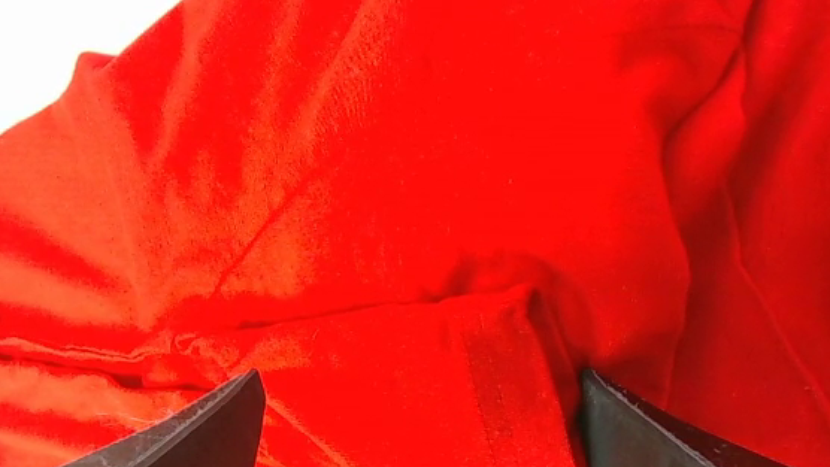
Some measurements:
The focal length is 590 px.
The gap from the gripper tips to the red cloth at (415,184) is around 2 in.
